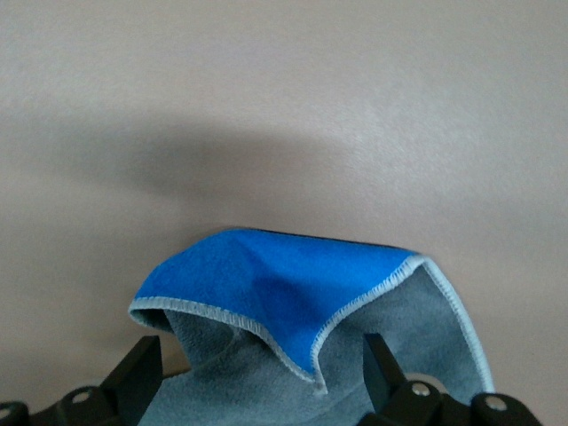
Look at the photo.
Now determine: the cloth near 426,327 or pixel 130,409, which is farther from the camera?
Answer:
The cloth near 426,327
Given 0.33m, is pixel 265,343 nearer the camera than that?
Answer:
Yes
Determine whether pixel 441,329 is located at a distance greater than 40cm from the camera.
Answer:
No
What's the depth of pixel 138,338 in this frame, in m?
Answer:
0.207m
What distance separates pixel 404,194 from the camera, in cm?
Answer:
18.6cm
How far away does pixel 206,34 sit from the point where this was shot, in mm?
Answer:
173mm
